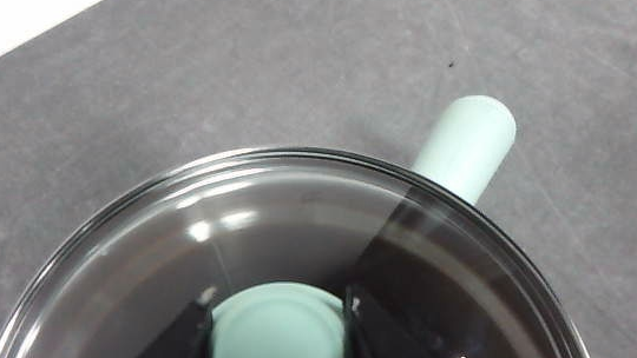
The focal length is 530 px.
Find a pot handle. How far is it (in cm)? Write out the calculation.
Pixel: (471, 139)
Edges: (435, 124), (500, 161)
Apparent size = √((500 − 435)² + (161 − 124)²) = 75 px
True size ≈ 3.1 cm
Distance = focal length × true size / apparent size = 530 × 3.1 / 75 = 21.9 cm
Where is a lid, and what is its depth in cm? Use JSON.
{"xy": [240, 220], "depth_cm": 17.0}
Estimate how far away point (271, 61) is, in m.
0.425
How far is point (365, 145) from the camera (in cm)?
37.1
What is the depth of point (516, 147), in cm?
36.2
